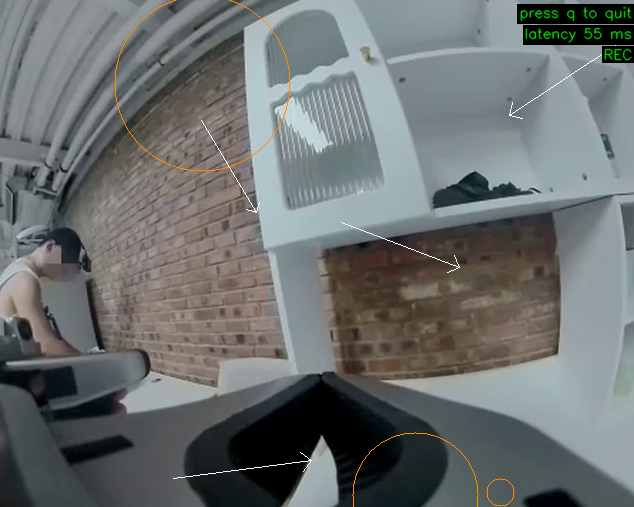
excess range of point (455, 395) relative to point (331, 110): 10 centimeters
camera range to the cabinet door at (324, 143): 38 centimeters
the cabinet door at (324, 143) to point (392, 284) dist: 45 centimeters
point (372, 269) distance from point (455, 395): 45 centimeters
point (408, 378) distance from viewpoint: 62 centimeters
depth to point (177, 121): 97 centimeters
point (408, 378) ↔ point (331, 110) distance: 78 centimeters
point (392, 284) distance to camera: 64 centimeters
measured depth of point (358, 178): 36 centimeters
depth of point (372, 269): 66 centimeters
